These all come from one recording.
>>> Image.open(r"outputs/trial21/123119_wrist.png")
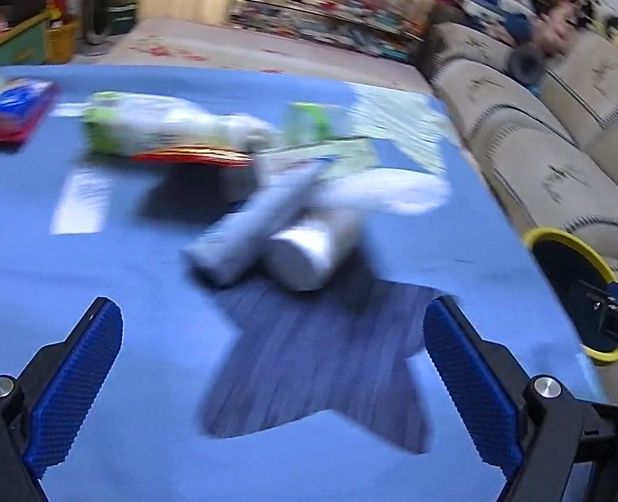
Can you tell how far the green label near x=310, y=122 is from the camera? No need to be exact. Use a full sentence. From where the picture was taken, the green label near x=310, y=122 is about 0.39 metres away.
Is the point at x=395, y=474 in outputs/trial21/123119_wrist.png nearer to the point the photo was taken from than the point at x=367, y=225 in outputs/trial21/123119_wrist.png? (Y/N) Y
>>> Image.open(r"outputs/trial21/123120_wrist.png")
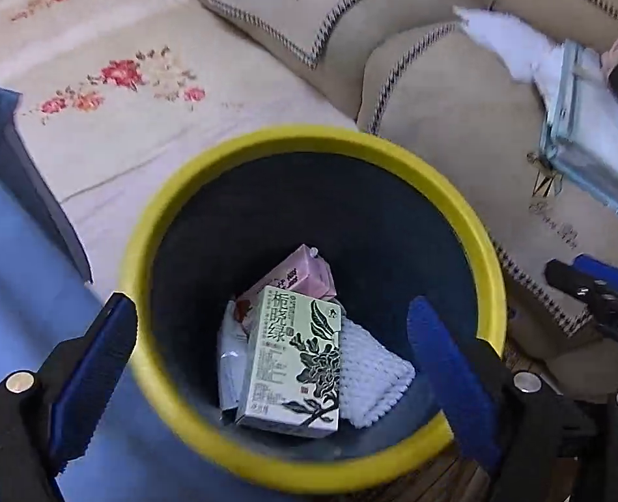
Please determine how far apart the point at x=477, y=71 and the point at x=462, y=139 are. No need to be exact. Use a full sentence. The vector from the point at x=477, y=71 to the point at x=462, y=139 has a length of 0.14 metres.
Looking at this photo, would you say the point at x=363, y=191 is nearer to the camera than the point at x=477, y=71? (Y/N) Y
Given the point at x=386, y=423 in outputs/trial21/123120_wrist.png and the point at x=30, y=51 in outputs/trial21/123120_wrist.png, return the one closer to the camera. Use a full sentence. Out of the point at x=386, y=423 in outputs/trial21/123120_wrist.png and the point at x=30, y=51 in outputs/trial21/123120_wrist.png, closest to the camera is the point at x=386, y=423 in outputs/trial21/123120_wrist.png.
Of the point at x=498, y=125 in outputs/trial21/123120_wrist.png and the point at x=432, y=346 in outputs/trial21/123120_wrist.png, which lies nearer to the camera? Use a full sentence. In the comparison between the point at x=498, y=125 in outputs/trial21/123120_wrist.png and the point at x=432, y=346 in outputs/trial21/123120_wrist.png, the closer to the camera is the point at x=432, y=346 in outputs/trial21/123120_wrist.png.
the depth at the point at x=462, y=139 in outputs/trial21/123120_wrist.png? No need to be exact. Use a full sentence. The point at x=462, y=139 in outputs/trial21/123120_wrist.png lies at roughly 0.66 metres from the camera.
